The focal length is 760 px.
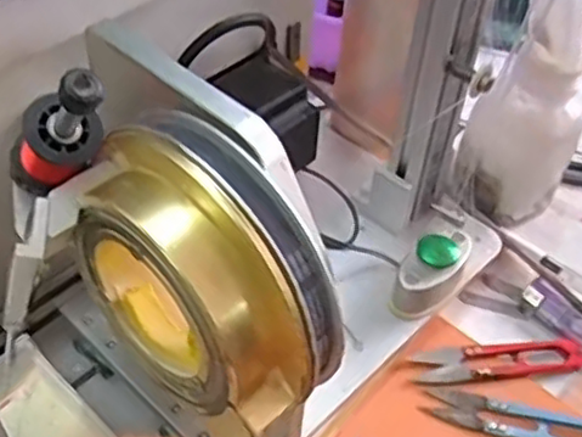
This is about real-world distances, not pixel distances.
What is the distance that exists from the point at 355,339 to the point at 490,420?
8.4 cm

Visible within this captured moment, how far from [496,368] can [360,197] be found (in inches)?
5.25

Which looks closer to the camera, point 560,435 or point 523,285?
point 560,435

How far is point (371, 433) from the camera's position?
1.323 feet

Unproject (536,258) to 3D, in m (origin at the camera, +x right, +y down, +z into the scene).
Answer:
(0.154, 0.025, 0.485)

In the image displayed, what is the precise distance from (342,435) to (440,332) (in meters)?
0.095

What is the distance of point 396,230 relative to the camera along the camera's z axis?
48.5cm

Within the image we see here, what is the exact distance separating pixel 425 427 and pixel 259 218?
0.221 metres

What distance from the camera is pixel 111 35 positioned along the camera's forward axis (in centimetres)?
28.6

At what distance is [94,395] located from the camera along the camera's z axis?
0.399m

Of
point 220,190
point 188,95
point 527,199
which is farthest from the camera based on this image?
point 527,199

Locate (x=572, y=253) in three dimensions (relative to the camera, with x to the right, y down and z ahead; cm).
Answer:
(18.6, 2.3, 51.2)

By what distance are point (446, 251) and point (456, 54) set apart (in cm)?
10.9

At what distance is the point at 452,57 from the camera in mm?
396

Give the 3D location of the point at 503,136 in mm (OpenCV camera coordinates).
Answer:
(132, -51, 480)

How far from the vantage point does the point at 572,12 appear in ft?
1.324

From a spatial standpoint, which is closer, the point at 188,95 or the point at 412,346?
the point at 188,95

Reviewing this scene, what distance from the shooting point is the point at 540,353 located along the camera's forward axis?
446 mm

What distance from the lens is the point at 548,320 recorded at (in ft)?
1.520

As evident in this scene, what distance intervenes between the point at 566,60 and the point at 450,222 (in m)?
0.119

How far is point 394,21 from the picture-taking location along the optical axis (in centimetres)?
46.9

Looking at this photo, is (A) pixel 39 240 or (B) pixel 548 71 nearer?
(A) pixel 39 240

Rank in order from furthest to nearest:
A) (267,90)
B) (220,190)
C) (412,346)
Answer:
(412,346) → (267,90) → (220,190)
